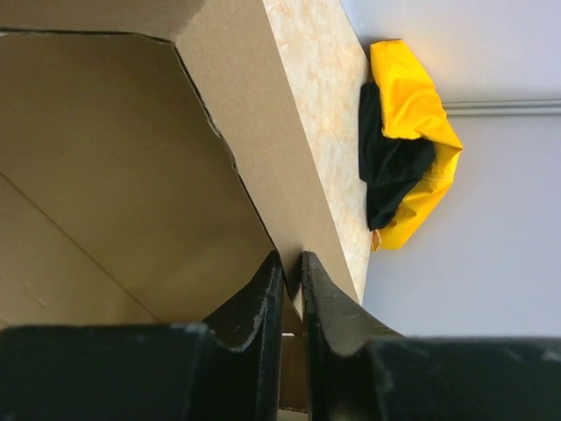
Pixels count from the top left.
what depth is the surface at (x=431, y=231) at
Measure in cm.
Roughly 91.2 cm from the viewpoint.
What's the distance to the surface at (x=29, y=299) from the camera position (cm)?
Roughly 23.4 cm.
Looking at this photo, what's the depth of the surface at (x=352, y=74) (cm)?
68.9 cm or so.
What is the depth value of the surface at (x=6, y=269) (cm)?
Roughly 22.1 cm.
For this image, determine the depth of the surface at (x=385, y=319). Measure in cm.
It's roughly 92.5 cm from the lens.
